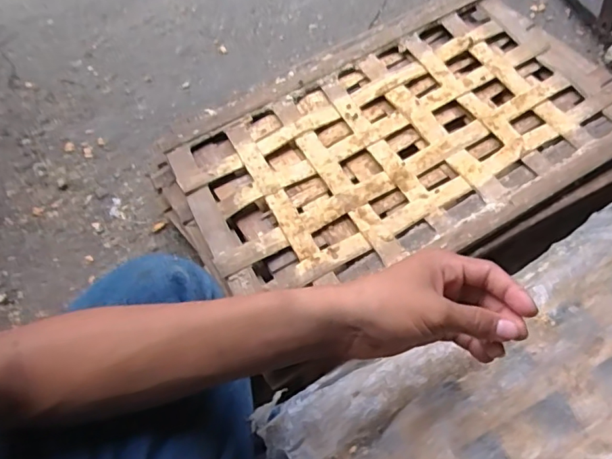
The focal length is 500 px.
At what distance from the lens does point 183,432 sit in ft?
1.315

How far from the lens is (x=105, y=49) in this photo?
959 millimetres

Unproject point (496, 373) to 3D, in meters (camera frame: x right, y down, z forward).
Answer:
(0.175, 0.132, 0.452)

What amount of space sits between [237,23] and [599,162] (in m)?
0.700

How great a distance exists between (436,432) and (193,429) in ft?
0.665

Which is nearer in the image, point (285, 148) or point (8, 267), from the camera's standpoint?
point (285, 148)

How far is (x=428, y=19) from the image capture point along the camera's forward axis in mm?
724

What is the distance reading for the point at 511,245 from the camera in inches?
21.39

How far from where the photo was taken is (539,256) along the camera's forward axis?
534 mm

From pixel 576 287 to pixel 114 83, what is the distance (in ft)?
2.622

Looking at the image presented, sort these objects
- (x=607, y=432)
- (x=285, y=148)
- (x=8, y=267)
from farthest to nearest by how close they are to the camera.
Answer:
(x=8, y=267) > (x=285, y=148) > (x=607, y=432)

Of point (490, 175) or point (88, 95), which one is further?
point (88, 95)

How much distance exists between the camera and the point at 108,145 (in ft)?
2.712

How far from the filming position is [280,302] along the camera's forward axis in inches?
13.92

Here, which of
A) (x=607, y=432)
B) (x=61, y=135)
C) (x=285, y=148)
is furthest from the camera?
(x=61, y=135)

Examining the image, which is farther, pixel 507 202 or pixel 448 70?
pixel 448 70

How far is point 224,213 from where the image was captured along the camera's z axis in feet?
1.963

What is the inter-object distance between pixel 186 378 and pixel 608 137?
55.1 centimetres

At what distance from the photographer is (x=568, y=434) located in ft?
1.390

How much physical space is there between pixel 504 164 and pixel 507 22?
0.277 meters

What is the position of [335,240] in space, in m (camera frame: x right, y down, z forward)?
(0.034, 0.013, 0.566)

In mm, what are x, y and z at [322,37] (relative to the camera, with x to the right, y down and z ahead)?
(31, -352, 925)

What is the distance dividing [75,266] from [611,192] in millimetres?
682
